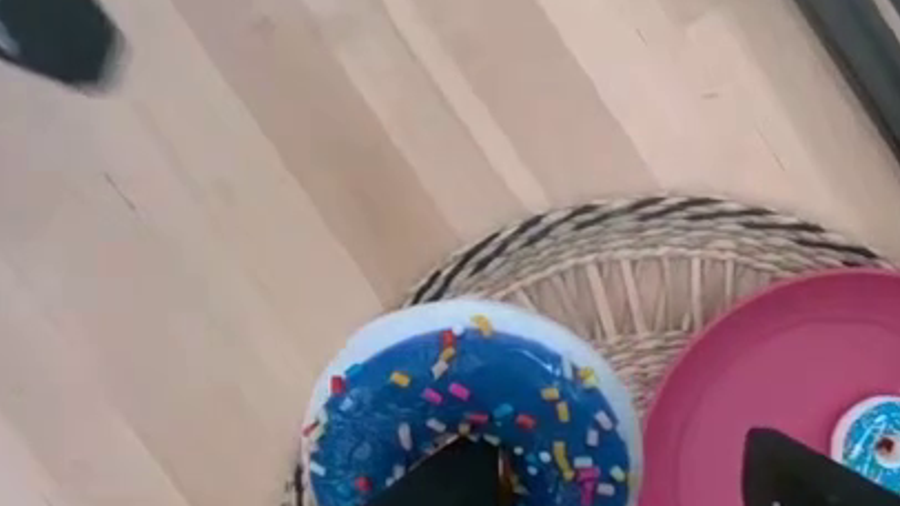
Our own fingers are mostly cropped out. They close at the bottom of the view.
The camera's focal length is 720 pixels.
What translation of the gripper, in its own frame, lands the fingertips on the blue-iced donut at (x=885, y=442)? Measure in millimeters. Right: 139 millimeters, then down: 96 millimeters, then forward: 195 millimeters.
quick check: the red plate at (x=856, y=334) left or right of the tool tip Right.
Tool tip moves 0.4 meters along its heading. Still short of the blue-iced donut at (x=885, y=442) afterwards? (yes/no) No.
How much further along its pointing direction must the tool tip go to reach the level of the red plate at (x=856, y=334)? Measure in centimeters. 21.6 centimeters.
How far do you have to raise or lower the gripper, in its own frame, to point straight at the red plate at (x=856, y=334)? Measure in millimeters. Down: 51 millimeters.
